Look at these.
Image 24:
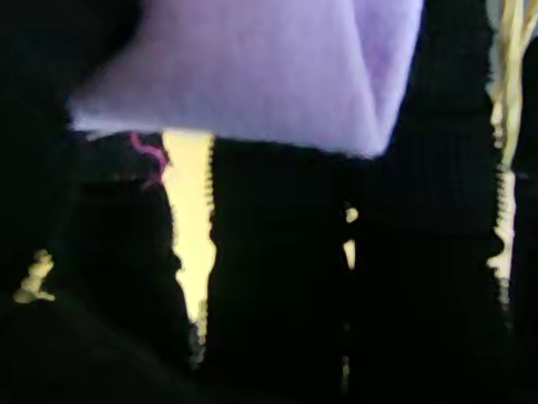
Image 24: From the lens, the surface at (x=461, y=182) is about 9.3 cm away.
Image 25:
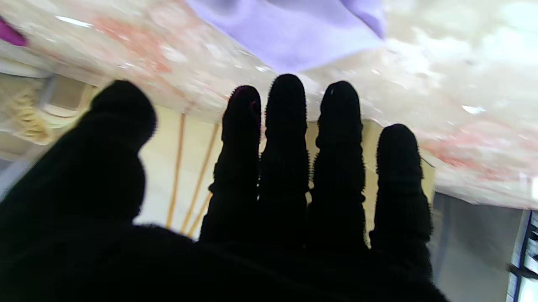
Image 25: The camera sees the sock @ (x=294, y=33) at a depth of 14.2 cm.
